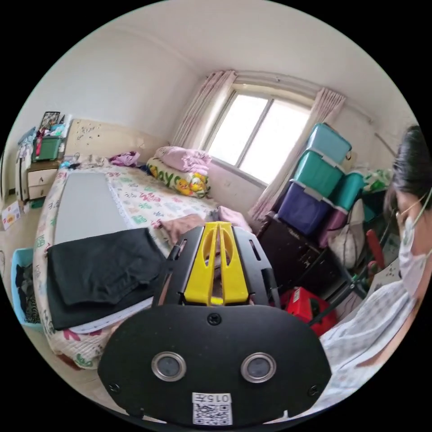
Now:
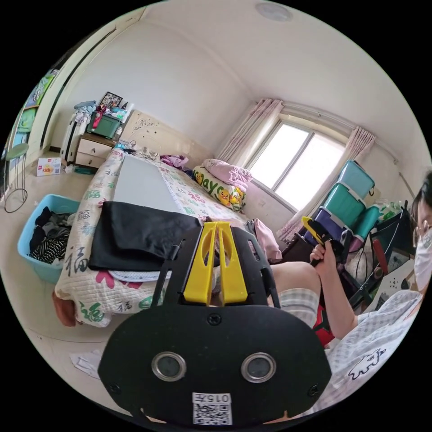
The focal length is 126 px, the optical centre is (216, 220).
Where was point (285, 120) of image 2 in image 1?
[241, 90]
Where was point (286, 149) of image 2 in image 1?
[245, 120]
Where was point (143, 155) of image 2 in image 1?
[89, 165]
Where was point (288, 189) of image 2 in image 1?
[253, 162]
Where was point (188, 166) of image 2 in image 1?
[142, 160]
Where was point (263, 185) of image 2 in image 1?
[225, 163]
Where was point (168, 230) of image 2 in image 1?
[110, 260]
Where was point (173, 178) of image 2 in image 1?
[122, 182]
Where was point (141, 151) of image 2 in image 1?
[86, 162]
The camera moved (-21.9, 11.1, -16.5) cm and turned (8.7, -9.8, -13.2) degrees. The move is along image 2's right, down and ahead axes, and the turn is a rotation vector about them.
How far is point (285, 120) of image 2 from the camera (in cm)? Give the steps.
Same point in image 1: (241, 90)
Lens distortion: too large to triangulate
Depth by eye ≈ 241.8 cm
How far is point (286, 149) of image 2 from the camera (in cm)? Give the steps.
Same point in image 1: (245, 120)
Lens distortion: too large to triangulate
Depth by eye ≈ 241.1 cm
